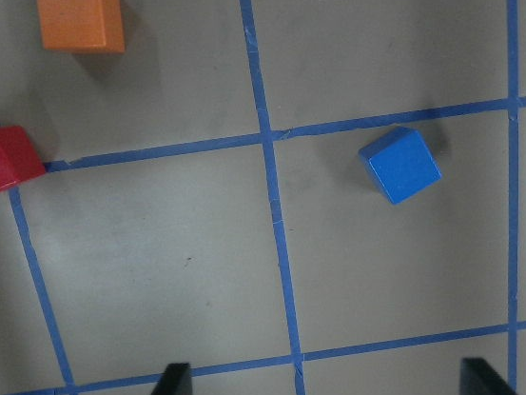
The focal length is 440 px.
Could you tell me the side and height adjustment to line the gripper up with the red block in centimeters?
Shift 24.7cm left and 7.8cm up.
